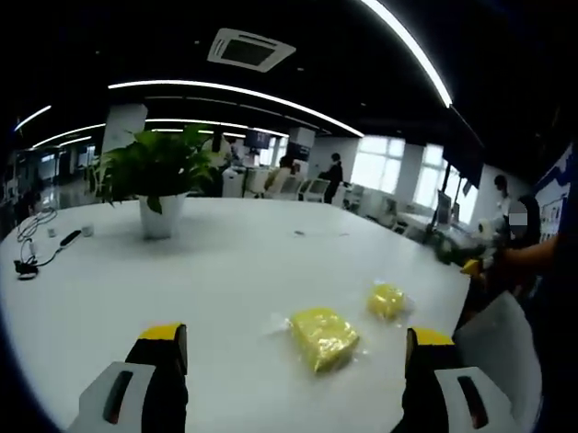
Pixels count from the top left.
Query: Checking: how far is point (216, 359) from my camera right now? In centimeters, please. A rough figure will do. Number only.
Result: 19
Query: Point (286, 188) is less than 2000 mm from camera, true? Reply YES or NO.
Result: NO
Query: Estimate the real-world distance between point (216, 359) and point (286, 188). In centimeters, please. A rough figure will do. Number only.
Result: 247
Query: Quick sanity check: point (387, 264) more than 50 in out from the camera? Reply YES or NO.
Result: NO
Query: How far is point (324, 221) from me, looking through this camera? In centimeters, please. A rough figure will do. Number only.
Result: 95
